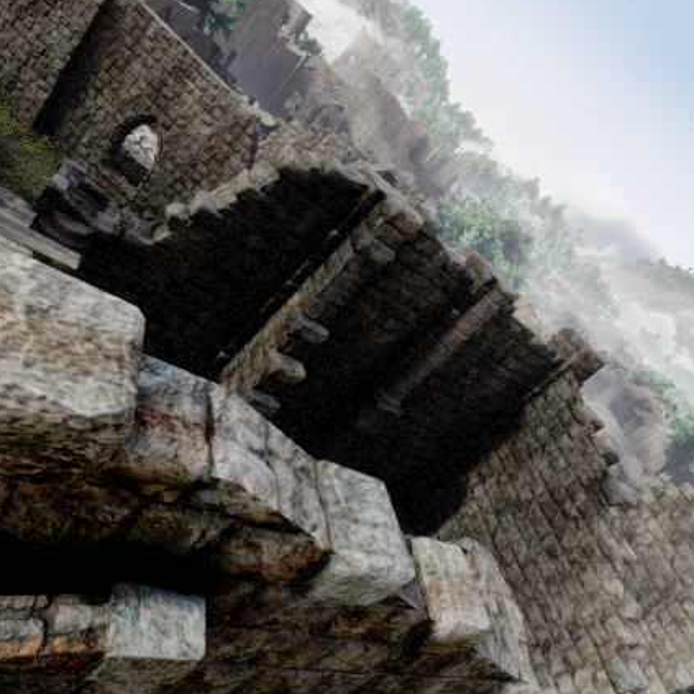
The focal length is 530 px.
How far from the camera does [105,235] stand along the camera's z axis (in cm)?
1102

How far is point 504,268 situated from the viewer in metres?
59.0

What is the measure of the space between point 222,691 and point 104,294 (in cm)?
311

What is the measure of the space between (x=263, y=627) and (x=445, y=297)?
11694 mm

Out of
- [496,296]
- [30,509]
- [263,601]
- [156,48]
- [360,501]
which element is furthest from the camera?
[156,48]

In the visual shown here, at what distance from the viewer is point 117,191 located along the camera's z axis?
2172cm

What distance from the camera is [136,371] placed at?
2.31m

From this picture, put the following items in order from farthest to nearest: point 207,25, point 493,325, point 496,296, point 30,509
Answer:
1. point 207,25
2. point 493,325
3. point 496,296
4. point 30,509

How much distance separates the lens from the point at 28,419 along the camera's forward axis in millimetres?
1908

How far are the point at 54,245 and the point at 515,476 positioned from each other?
577 inches

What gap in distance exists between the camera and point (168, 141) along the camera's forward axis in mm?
20555

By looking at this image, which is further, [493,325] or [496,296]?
[493,325]

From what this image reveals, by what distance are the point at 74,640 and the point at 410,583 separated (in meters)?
2.38

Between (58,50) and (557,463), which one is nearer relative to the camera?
(557,463)

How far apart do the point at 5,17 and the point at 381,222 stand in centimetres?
1921

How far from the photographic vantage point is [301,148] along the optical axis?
94.8 ft

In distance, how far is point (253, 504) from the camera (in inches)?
103

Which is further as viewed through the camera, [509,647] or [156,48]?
[156,48]

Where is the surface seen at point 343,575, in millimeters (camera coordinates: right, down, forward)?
(-2, 1309, 3127)

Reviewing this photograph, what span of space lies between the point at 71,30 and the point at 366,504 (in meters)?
23.0

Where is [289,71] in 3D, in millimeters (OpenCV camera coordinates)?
(-7949, -39624, 73931)

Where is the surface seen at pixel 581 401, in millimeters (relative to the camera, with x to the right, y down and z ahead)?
(7385, 1663, 15983)

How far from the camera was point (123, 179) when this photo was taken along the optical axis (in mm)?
21766
